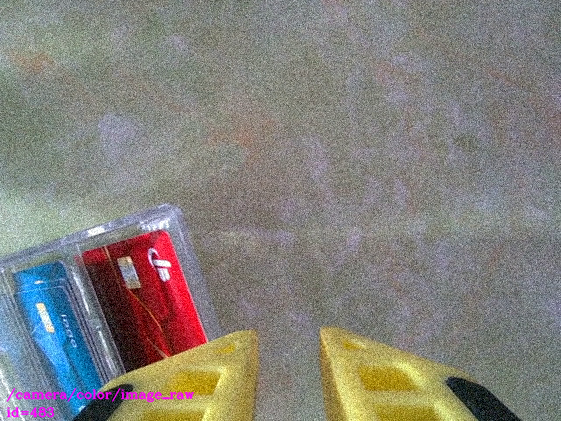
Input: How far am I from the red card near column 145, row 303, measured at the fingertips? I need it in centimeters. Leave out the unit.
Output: 4.3
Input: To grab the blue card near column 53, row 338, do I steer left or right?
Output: left
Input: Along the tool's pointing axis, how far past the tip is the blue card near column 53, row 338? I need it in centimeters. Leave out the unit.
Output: 1.8
